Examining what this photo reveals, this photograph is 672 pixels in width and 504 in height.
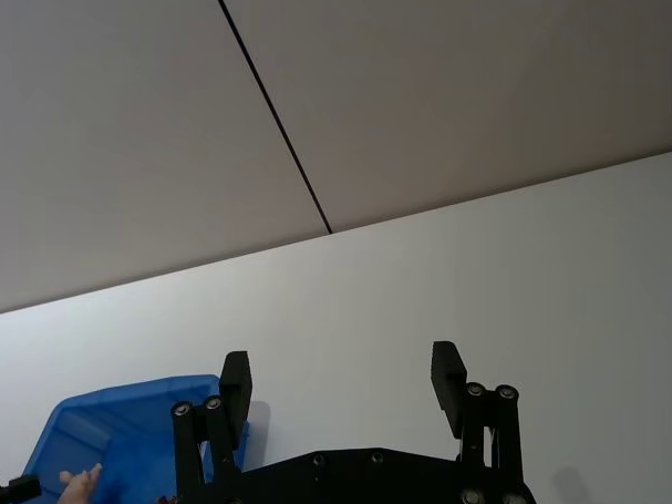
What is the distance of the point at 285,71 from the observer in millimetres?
416

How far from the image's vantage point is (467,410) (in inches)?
5.50

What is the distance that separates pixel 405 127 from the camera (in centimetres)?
45.7

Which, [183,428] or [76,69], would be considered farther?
[76,69]

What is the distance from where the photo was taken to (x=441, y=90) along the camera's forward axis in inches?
16.77

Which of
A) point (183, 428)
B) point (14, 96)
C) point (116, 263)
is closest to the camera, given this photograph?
point (183, 428)

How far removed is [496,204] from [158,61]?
387mm

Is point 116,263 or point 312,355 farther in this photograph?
point 116,263

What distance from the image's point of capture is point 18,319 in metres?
0.67

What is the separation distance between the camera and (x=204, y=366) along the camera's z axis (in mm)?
482

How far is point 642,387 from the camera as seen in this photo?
326 millimetres

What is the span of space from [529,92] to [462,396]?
375 mm

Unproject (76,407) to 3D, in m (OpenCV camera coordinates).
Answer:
(-0.242, 0.145, 0.400)

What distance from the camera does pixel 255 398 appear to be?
43.1cm

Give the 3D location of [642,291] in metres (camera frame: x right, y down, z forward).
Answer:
(0.263, 0.034, 0.376)

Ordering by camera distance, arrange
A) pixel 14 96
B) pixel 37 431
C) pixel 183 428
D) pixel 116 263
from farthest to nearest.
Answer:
pixel 116 263
pixel 37 431
pixel 14 96
pixel 183 428

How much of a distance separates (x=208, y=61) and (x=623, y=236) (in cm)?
43.1

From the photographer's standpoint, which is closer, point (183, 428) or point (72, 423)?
point (183, 428)

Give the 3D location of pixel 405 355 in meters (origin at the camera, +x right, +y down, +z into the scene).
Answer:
(0.065, 0.096, 0.410)

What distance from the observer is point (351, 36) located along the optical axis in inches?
15.38

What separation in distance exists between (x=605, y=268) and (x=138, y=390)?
0.44 metres

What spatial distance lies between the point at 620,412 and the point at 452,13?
345 millimetres

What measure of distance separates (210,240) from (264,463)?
12.00 inches
